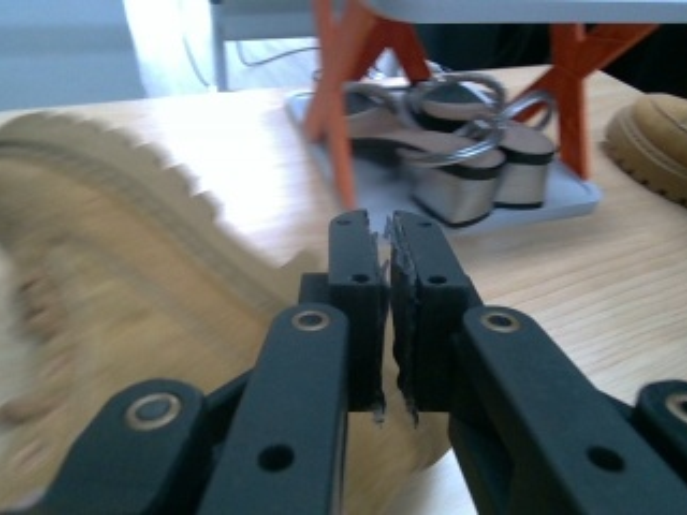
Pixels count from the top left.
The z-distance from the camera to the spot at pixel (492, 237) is 37.5 cm.
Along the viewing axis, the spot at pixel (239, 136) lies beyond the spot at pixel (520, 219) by 6.8 cm.
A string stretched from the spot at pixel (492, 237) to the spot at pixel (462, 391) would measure 31.7 cm.
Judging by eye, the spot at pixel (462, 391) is 7.6 cm from the camera.
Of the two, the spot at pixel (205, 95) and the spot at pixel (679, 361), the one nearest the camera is the spot at pixel (679, 361).
